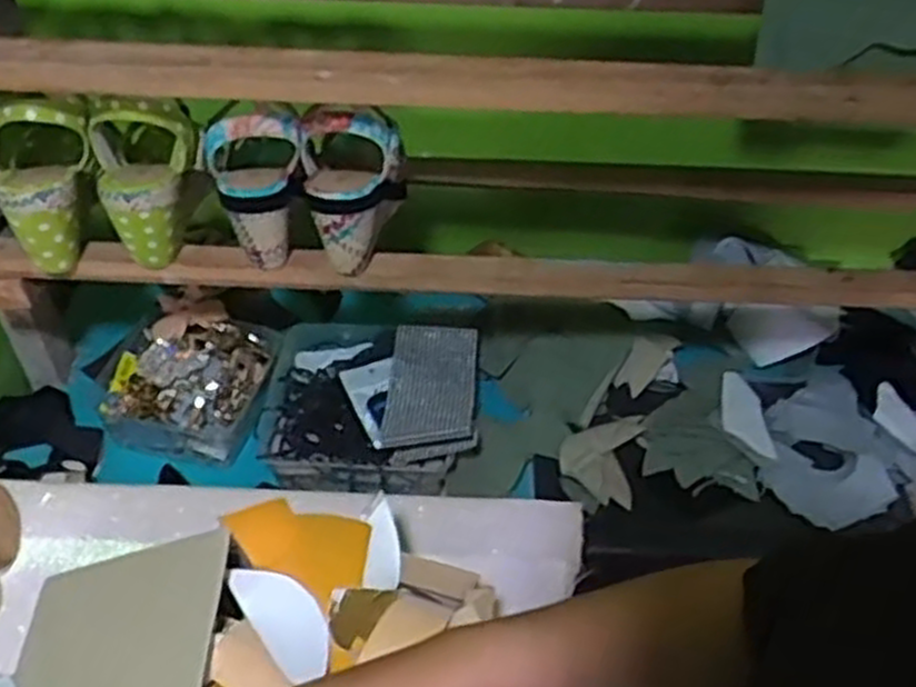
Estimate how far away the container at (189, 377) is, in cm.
94.4
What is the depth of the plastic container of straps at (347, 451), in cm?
91.6
